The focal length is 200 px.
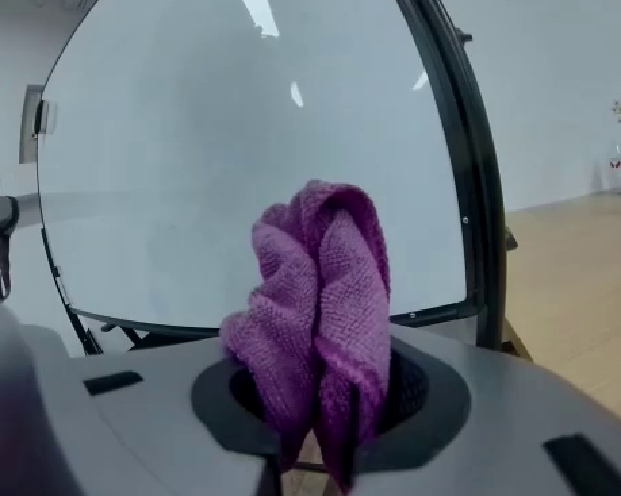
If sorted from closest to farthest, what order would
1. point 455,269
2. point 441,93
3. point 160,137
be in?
point 441,93
point 455,269
point 160,137

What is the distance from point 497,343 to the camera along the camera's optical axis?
162 mm

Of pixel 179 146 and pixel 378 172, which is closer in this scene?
pixel 378 172

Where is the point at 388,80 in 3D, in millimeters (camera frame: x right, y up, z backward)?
(63, 138, -126)

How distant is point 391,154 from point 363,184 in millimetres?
34

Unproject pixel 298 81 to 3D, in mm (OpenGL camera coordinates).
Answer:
(-14, 146, -145)

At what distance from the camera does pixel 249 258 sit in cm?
20.9

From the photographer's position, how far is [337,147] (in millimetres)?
155

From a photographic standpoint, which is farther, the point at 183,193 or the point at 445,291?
the point at 183,193

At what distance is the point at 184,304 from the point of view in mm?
263

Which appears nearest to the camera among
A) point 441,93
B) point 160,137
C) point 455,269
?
point 441,93

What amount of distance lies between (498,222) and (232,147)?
0.824 ft

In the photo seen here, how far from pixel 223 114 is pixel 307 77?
91mm

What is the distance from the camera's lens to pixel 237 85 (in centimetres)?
15.9

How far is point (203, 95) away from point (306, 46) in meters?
0.119

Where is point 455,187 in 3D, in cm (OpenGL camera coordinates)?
(11.9, 4.8, -13.8)

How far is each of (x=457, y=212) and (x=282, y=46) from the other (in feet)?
0.732

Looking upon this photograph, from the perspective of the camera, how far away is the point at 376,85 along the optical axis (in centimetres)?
13.0

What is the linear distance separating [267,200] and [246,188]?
0.025 meters

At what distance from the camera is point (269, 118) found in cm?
16.1

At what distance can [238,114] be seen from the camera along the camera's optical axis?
167 mm

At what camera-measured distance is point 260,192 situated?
185 mm

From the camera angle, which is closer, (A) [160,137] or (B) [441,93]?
(B) [441,93]
